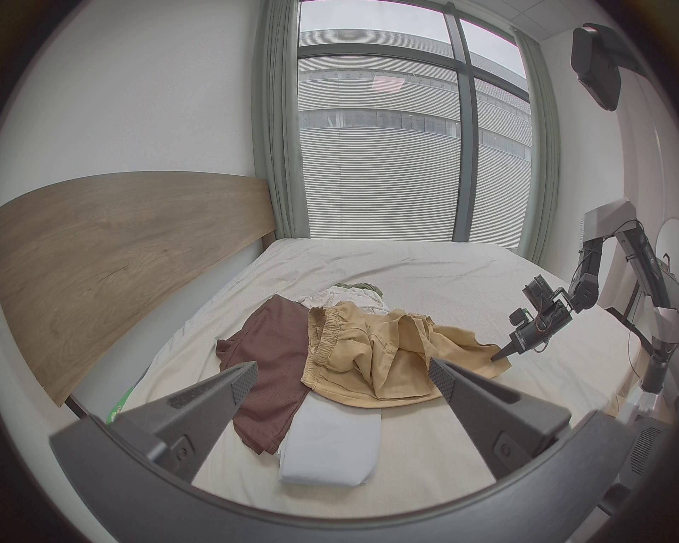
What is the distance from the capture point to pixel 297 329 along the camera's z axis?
425 millimetres

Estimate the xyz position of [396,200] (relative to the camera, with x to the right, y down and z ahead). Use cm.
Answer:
(48.1, -58.7, 141.9)

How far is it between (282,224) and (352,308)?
1163 millimetres

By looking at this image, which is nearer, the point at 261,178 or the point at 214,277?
the point at 214,277

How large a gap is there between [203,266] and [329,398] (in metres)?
0.654

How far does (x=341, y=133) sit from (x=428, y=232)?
1.103 meters

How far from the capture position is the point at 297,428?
231 mm

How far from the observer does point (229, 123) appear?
2.535 feet

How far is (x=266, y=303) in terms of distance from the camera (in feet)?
1.630

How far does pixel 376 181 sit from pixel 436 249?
0.710 metres

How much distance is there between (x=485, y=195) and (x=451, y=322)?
1482mm

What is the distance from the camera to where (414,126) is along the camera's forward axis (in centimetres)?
117.2

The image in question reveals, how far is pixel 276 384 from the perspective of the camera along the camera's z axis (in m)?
0.298

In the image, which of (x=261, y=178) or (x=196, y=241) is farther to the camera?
(x=261, y=178)

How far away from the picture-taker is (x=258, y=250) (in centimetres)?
127.1

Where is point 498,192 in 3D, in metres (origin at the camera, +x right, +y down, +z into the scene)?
(1.445, -0.725, 1.250)

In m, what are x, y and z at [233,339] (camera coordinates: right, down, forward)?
(-0.239, 0.153, 0.368)

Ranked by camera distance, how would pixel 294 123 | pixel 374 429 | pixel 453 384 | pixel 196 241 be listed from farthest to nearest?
pixel 294 123 > pixel 196 241 > pixel 374 429 > pixel 453 384

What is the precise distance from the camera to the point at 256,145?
110.8 cm

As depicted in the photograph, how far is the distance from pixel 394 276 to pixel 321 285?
316mm

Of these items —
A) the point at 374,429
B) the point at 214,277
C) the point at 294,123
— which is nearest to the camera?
the point at 374,429

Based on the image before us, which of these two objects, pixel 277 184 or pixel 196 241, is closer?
pixel 196 241

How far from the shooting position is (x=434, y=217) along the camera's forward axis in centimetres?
146.3
